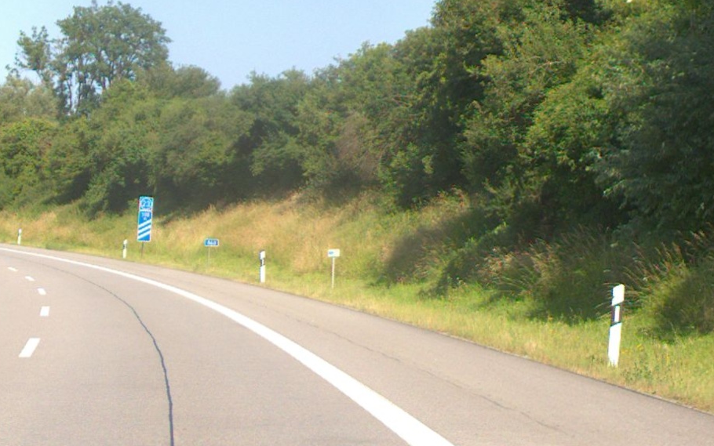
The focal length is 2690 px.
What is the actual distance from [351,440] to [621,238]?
3652cm

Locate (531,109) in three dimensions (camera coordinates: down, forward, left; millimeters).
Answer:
(-2528, 60307, -3895)

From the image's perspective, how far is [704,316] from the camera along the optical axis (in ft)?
145

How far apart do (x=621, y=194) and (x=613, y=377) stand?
27.8 metres

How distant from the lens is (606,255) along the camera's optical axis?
52.1m

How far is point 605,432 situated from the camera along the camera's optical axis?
20882 mm

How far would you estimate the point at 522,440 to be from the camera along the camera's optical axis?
1980cm

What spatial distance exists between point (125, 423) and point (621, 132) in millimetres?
31737

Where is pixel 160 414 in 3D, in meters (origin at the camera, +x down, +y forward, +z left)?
(1.63, 22.88, 1.67)

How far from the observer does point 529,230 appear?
66109 mm

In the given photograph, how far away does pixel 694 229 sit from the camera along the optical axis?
5061 cm

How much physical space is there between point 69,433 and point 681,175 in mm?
26835

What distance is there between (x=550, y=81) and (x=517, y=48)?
9.08 m

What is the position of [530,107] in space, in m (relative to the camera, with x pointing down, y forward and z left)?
(-2.55, 60.08, -3.87)

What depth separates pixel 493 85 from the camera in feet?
242

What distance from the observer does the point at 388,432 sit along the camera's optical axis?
68.1ft

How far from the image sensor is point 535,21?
6564 cm
